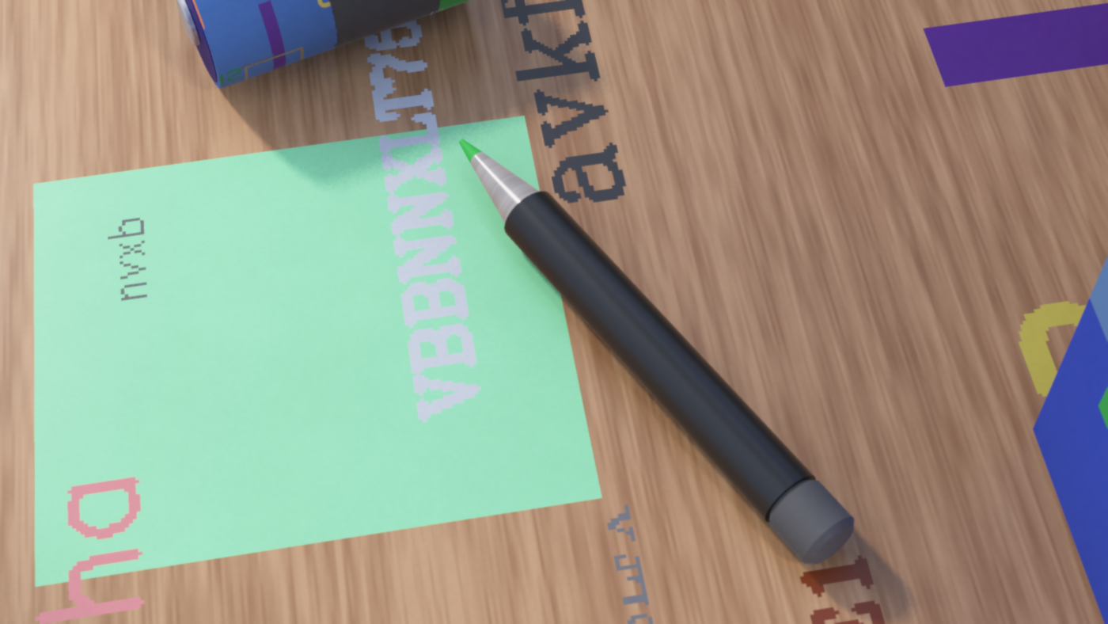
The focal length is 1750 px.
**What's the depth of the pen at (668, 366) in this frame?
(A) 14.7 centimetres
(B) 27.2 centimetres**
B

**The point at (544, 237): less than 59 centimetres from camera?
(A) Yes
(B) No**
A

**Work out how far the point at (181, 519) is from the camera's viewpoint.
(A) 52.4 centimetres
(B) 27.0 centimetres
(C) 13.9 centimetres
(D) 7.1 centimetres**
B

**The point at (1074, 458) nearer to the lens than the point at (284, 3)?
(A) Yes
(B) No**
A

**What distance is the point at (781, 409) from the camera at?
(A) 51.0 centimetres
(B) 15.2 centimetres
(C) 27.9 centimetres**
C

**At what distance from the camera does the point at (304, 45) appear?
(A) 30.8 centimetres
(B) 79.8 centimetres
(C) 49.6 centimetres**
A

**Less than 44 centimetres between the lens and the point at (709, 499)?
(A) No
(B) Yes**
B

